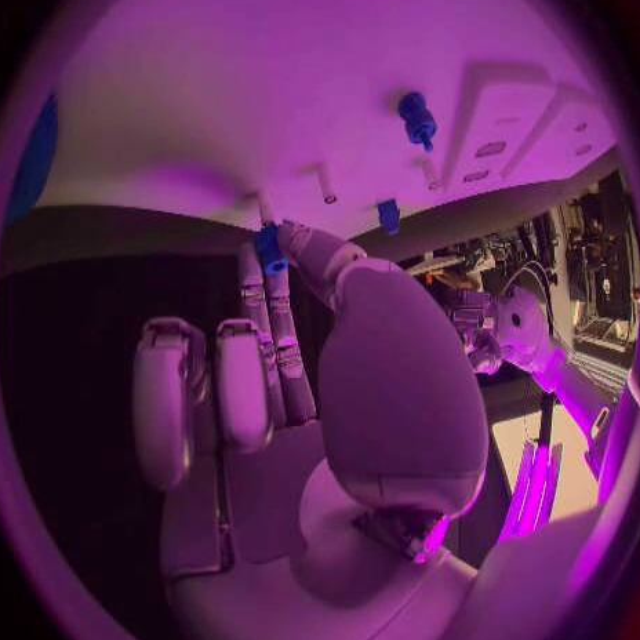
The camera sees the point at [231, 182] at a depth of 0.082 m.
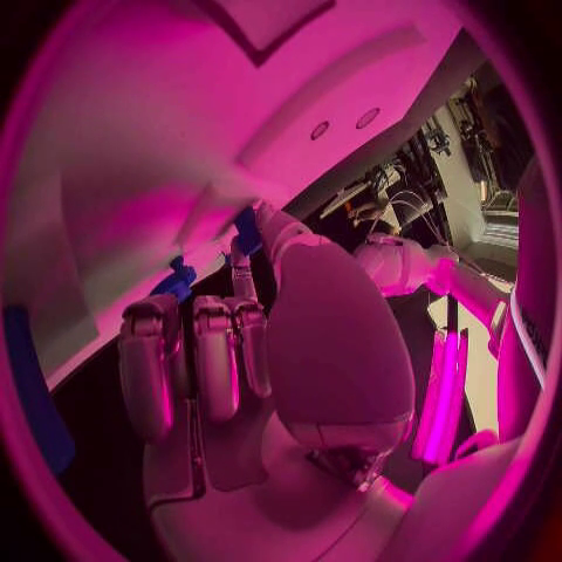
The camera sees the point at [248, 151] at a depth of 0.068 m.
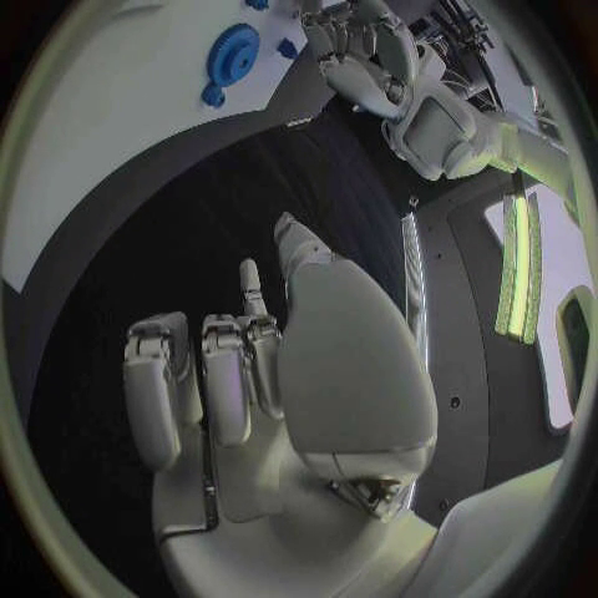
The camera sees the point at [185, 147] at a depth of 0.153 m.
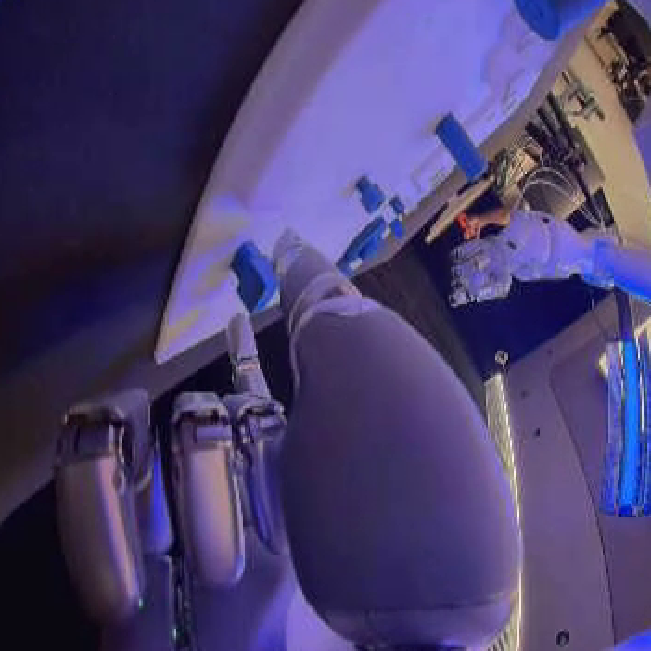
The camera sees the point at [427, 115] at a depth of 0.118 m.
